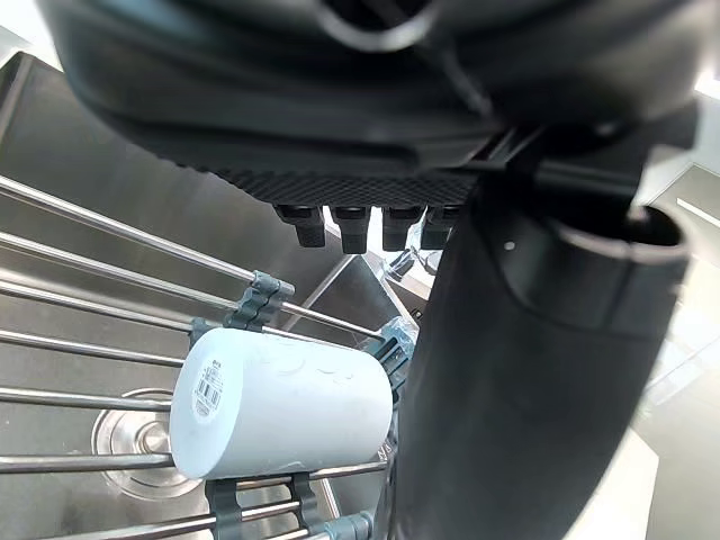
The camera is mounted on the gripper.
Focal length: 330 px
If I'm looking through this camera, how far away is the surface at (627, 397) in cm?

5

If I'm looking through this camera, how far away is the surface at (343, 431) in cm?

19

If I'm looking through this camera, how far away is the surface at (74, 520) in cm?

25

If I'm looking through this camera, how far away is the surface at (579, 361) in cm?

5

